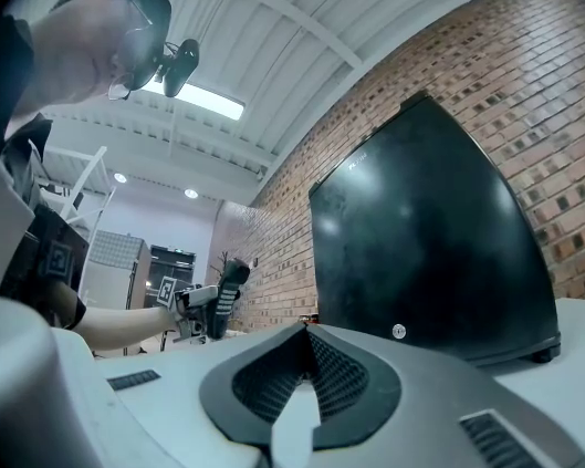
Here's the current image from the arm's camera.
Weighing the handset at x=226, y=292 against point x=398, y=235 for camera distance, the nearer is point x=398, y=235.
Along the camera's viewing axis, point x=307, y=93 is 1485mm out.
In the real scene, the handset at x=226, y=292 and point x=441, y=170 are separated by 440mm, point to point.
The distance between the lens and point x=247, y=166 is 2371mm.
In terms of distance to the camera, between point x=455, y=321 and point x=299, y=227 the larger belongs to point x=299, y=227.
